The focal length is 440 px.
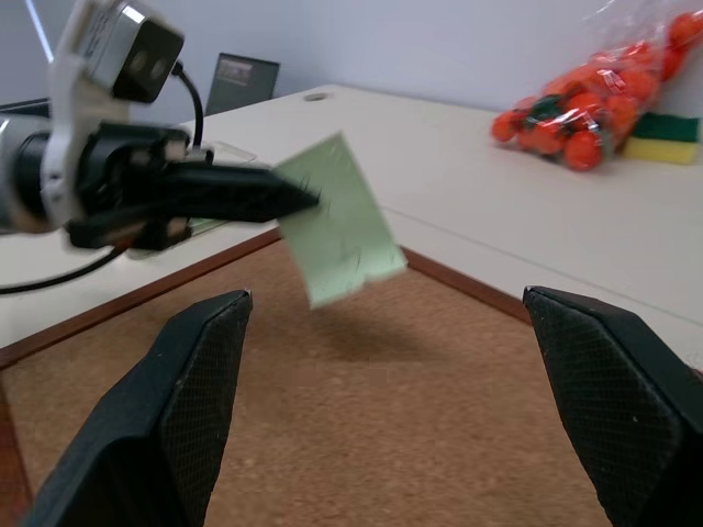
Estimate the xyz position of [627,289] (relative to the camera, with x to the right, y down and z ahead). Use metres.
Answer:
(0.197, 0.019, 0.296)

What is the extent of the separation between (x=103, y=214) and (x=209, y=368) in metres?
0.154

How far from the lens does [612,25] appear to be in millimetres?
536

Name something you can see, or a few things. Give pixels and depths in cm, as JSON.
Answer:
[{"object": "green note", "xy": [338, 219], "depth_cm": 22.8}]

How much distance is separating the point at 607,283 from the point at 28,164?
1.182 feet

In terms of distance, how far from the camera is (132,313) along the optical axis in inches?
11.65

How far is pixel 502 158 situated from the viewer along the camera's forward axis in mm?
516

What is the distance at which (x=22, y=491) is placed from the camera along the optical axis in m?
0.193

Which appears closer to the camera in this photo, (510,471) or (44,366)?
(510,471)

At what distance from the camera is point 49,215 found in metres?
0.213

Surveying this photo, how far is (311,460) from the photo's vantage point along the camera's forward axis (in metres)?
0.193

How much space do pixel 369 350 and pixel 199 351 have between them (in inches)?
7.36

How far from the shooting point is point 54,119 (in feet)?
0.645

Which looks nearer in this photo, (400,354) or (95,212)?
(95,212)

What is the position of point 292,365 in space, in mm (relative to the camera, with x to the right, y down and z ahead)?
(-30, 58, 243)

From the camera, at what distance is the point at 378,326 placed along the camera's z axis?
266mm

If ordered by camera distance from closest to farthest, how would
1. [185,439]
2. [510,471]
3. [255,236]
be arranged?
[185,439] → [510,471] → [255,236]

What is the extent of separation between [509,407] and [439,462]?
0.048m
